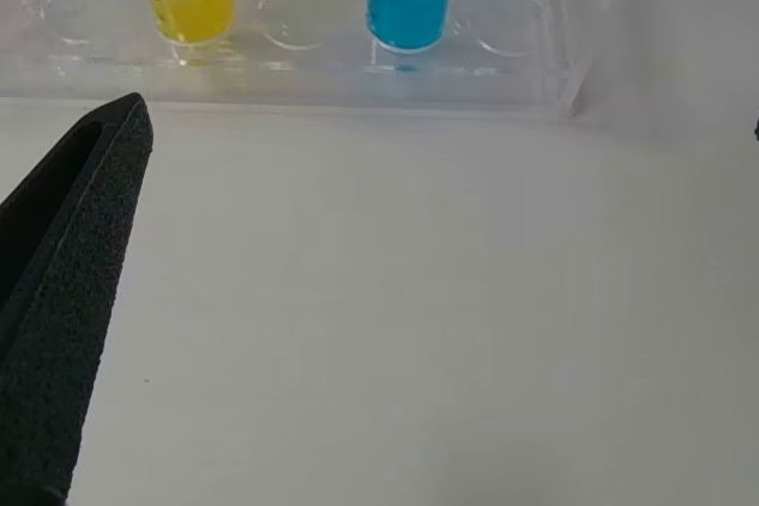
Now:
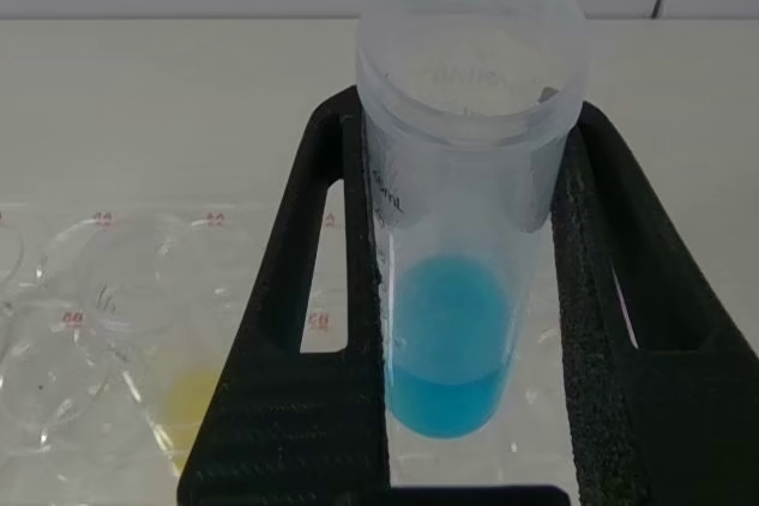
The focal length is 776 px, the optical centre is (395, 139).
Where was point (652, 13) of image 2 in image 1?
out of view
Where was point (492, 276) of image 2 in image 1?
moved
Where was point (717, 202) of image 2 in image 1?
out of view
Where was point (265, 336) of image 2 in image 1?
on the gripper
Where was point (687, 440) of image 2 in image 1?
on the gripper
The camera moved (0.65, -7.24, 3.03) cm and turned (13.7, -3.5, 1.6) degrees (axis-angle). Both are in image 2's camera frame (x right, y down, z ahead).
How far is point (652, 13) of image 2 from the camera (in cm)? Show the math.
In image 1: out of view, so can't triangulate
Depth by eye: about 43.3 cm
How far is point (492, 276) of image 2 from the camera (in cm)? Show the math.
In image 1: it moved, so can't triangulate
Depth by eye: about 12.4 cm
